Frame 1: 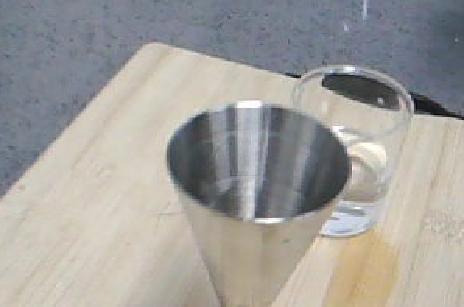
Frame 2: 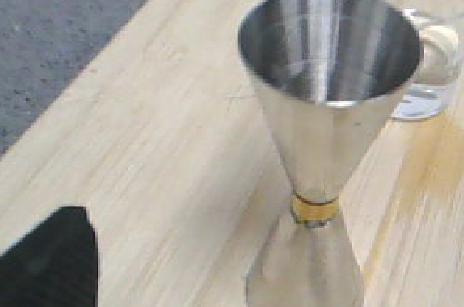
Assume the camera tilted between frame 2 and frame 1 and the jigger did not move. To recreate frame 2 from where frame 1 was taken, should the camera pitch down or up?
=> down
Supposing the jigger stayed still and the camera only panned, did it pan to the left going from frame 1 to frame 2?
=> yes
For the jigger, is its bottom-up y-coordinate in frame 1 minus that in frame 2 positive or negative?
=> negative
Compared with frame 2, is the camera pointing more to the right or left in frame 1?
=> right
